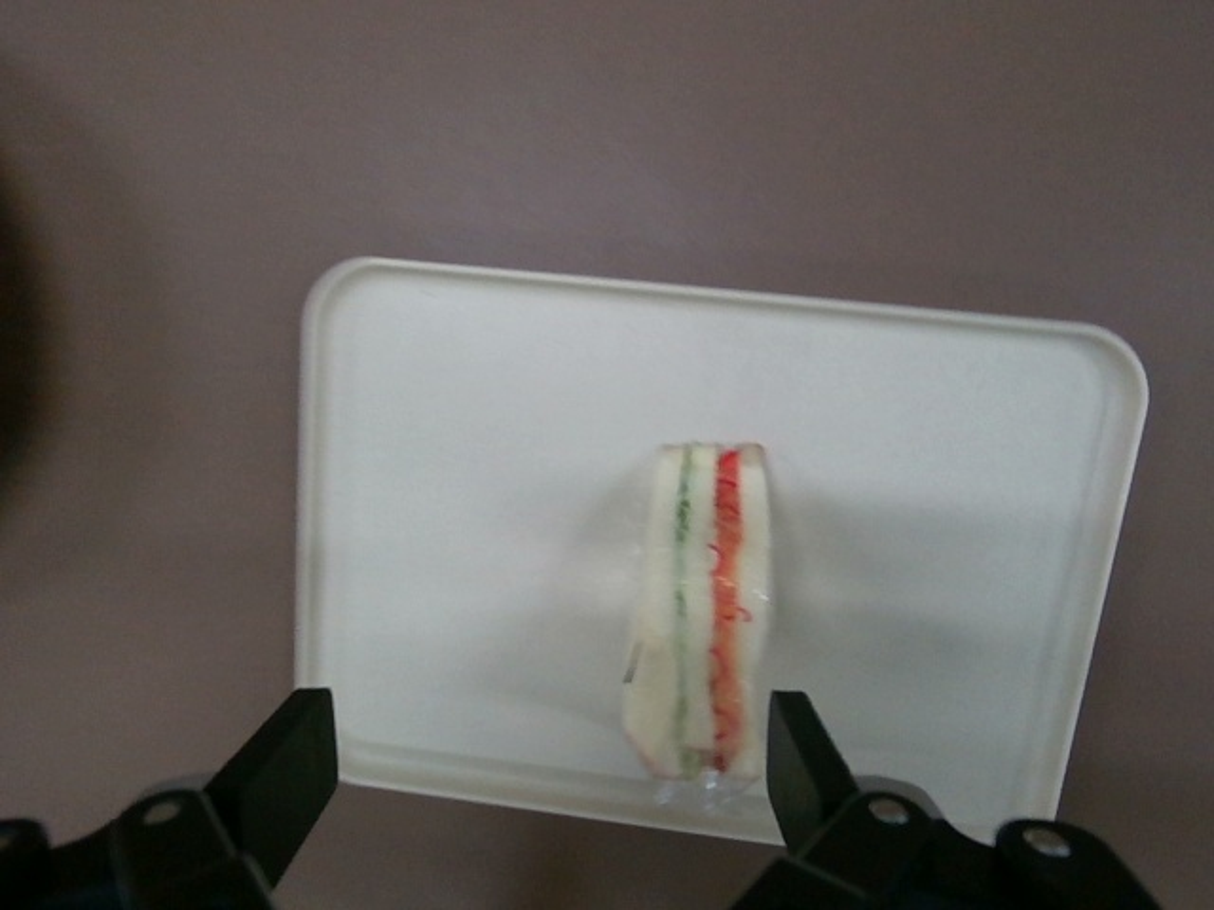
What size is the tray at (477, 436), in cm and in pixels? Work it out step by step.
Actual size ≈ 38.9 cm
Opposite edges: (298, 525), (1101, 600)
Apparent size = √((1101 - 298)² + (600 - 525)²) = 806 px
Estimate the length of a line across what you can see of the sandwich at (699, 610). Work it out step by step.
Actual size ≈ 5.5 cm
Opposite edges: (634, 606), (769, 615)
Apparent size = √((769 - 634)² + (615 - 606)²) = 135 px
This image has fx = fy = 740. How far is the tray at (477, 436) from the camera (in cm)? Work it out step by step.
Distance = focal length × actual size / apparent size = 740 × 38.9 / 806 = 35.7 cm
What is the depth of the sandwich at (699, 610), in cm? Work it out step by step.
Distance = focal length × actual size / apparent size = 740 × 5.5 / 135 = 30.1 cm
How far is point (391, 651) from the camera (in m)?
0.376
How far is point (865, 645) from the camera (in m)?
0.354
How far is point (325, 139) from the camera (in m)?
0.339
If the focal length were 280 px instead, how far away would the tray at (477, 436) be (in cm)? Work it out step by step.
Distance = focal length × actual size / apparent size = 280 × 38.9 / 806 = 13.5 cm
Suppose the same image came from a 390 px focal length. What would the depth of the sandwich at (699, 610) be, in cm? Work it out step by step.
Distance = focal length × actual size / apparent size = 390 × 5.5 / 135 = 15.9 cm
